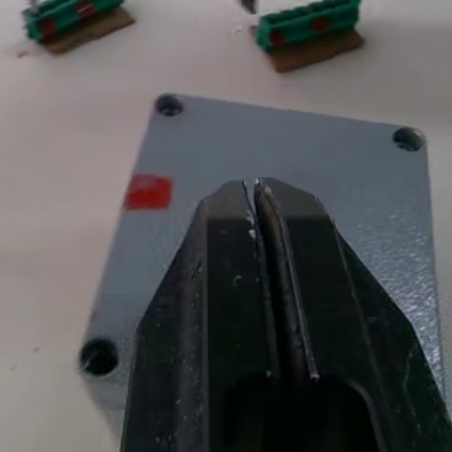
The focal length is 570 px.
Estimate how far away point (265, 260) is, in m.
0.07
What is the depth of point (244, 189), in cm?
10.7
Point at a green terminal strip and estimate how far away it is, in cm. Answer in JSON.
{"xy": [51, 16], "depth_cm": 21.6}
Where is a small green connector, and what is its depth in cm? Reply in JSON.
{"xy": [300, 23], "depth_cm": 21.3}
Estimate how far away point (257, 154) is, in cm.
12.7
